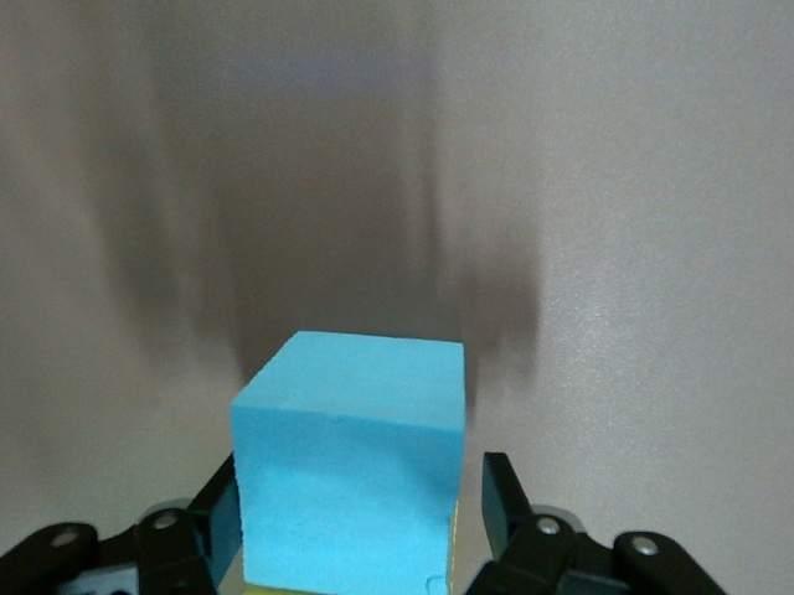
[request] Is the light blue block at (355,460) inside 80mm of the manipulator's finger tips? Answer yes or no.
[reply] yes
